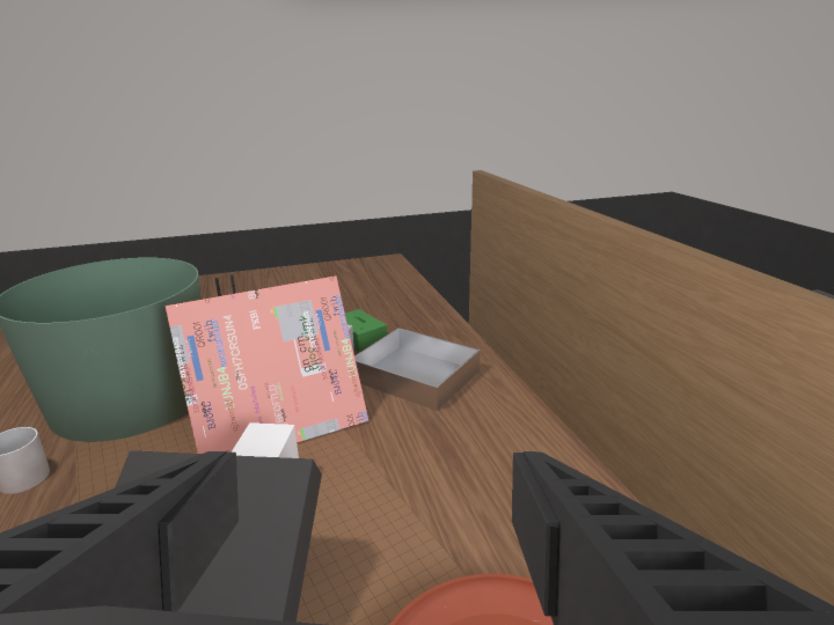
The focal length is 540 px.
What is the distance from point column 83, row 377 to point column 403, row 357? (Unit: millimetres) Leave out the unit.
365

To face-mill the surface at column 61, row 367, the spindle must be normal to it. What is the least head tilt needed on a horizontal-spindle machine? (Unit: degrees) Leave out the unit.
4

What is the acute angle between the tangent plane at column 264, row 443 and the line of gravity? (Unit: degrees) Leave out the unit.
90

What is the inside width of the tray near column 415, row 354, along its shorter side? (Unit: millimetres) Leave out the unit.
100

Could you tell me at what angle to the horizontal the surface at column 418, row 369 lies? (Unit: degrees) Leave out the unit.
0

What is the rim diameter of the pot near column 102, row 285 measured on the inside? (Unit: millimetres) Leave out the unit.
194

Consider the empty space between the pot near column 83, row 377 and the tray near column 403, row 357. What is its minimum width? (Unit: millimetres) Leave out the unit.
171

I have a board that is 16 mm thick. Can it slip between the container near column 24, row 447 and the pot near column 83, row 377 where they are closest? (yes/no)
Yes.

